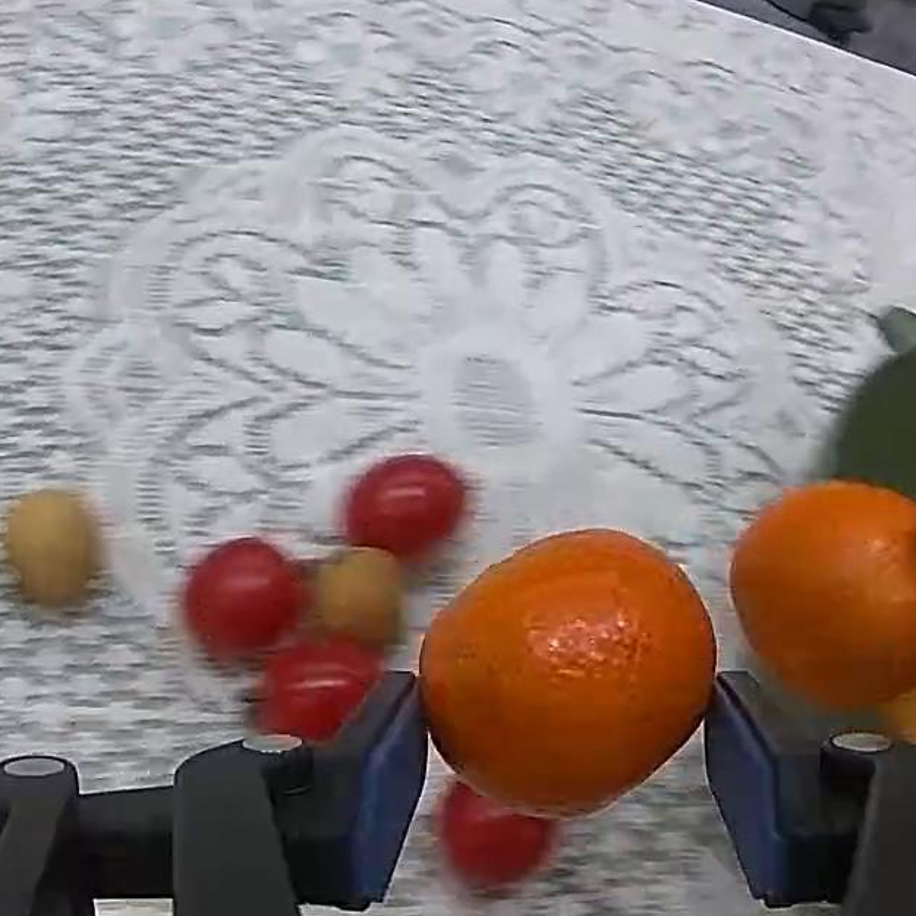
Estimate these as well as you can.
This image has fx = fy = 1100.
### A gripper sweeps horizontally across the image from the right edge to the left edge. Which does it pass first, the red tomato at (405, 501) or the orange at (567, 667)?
The orange

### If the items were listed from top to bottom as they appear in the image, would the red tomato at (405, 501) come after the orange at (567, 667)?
No

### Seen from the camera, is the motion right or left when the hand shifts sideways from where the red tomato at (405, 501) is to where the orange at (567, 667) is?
Right

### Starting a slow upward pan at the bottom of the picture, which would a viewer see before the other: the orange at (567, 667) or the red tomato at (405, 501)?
The orange

